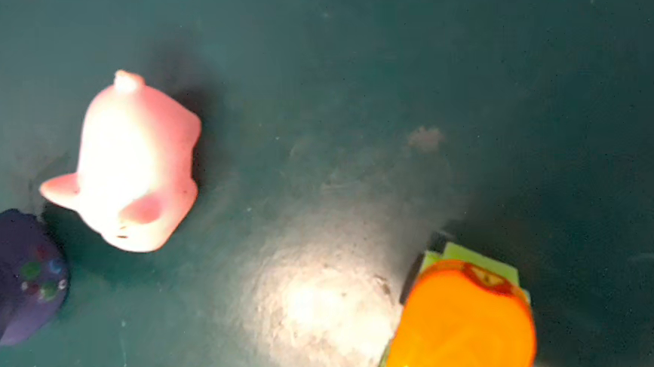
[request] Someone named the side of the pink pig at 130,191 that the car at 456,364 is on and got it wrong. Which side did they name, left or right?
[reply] left
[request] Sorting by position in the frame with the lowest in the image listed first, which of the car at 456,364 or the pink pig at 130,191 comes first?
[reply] the car
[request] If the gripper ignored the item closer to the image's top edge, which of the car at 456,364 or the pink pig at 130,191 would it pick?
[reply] the car
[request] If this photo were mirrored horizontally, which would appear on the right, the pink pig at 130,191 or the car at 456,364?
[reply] the pink pig
